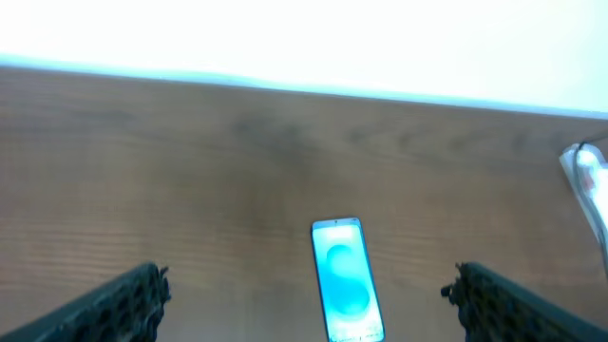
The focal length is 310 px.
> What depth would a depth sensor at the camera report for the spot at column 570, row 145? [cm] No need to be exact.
62
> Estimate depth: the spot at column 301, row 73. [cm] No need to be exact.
55
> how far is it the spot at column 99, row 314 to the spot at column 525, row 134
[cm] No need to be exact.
74
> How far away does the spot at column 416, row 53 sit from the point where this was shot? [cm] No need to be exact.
52
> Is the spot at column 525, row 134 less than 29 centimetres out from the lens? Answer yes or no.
No.
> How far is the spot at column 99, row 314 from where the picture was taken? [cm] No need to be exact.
7
